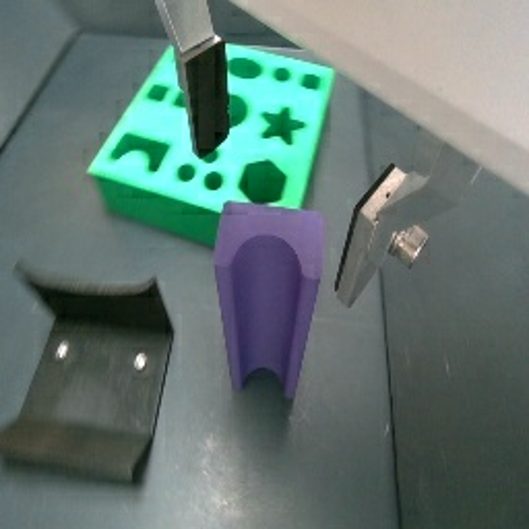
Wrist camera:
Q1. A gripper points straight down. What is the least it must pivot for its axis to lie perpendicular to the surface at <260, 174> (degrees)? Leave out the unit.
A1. 89

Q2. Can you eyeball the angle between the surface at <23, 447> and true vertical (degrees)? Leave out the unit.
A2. 40

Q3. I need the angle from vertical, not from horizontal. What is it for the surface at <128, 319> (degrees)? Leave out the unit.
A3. 1

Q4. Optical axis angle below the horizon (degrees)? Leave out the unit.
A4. 55

